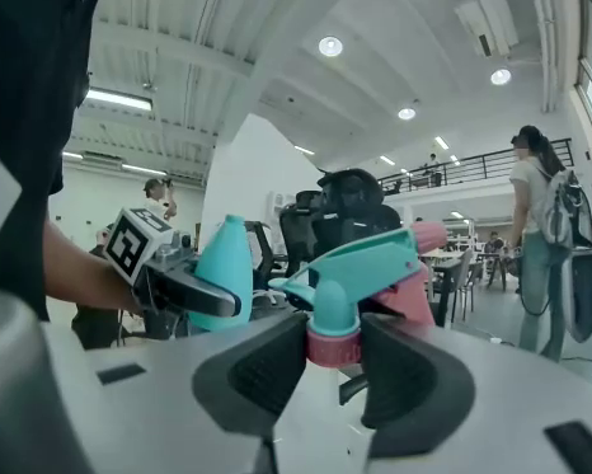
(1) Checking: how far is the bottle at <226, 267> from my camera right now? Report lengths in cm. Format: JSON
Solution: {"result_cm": 22}
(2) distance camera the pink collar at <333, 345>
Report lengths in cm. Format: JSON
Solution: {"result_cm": 10}
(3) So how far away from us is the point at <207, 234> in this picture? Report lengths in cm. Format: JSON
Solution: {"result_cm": 309}
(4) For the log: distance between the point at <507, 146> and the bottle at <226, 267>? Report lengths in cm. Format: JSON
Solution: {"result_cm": 627}
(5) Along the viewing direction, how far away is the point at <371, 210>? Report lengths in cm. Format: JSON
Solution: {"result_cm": 63}
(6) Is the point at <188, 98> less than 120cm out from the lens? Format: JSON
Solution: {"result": false}
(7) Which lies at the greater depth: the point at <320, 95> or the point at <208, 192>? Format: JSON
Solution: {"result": "point at <320, 95>"}
